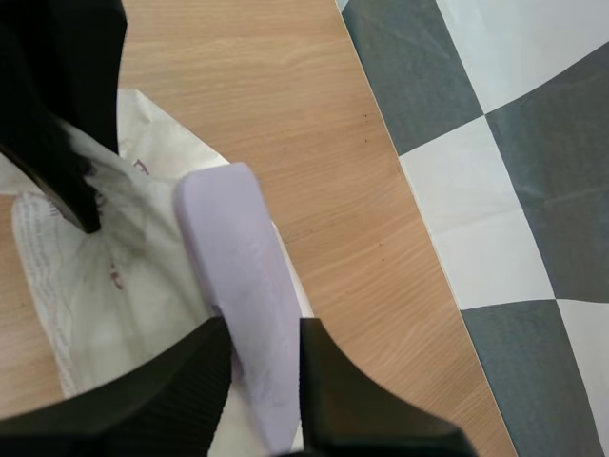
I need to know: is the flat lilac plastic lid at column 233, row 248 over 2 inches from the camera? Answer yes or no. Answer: yes
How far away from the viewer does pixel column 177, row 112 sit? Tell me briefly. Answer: 9.7 inches, roughly.
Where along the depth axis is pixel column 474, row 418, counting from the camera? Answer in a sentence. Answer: Pixel column 474, row 418 sits about 12.8 inches away.
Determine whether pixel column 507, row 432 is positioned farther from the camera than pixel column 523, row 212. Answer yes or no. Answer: yes
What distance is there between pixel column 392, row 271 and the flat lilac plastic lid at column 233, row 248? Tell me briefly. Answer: Around 8.5 inches.
